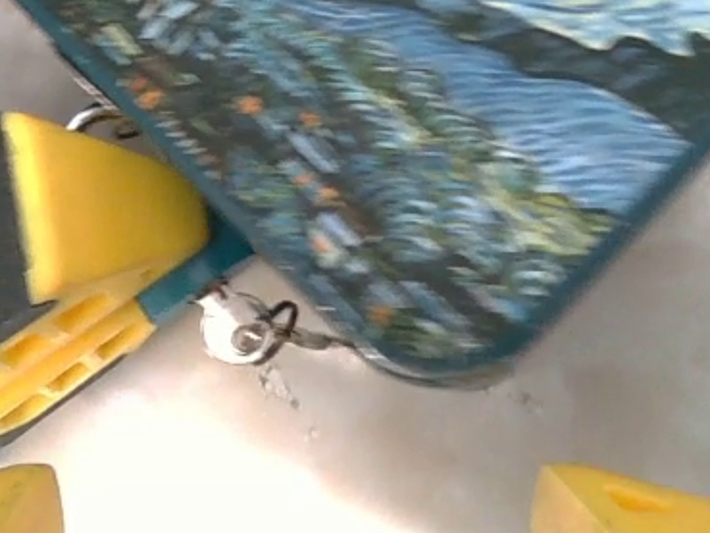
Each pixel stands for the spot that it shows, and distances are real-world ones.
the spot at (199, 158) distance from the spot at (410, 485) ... 3.7 inches
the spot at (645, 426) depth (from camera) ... 6.5 inches
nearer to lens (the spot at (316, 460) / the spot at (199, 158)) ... The spot at (199, 158)
